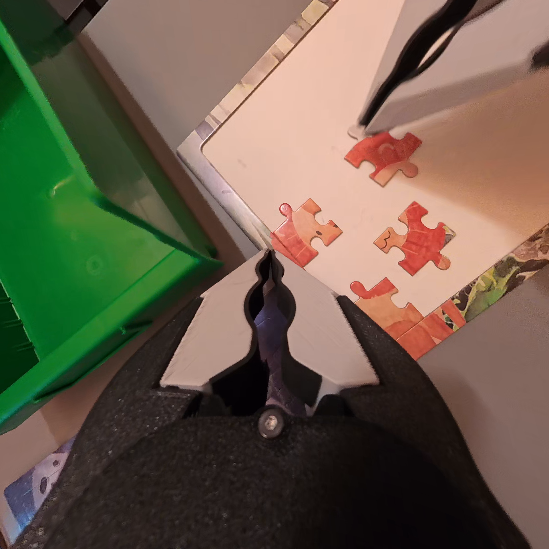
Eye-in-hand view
1. How far from the spot at 11,241 is the puzzle tray located at 216,184? In centimeters, please. Leave out the unit.
20.2
2. How much distance separates the camera from the puzzle tray located at 216,184? In centimeters, please. Leave out the unit.
16.8
3. How much distance lies between the spot at 389,289 and the green plastic bin located at 74,208, point to point? In centimeters, please. Leave out the unit.
25.2
4. Next, the distance between the spot at 151,16 and the spot at 294,2. In centimeters, please. Leave out the unit.
11.6
5. Depth reading at the green plastic bin located at 74,208? In centimeters, please. Leave out the unit.
19.3
6. Camera distance of the spot at 151,16? In centimeters, please. Leave out the unit.
18.3
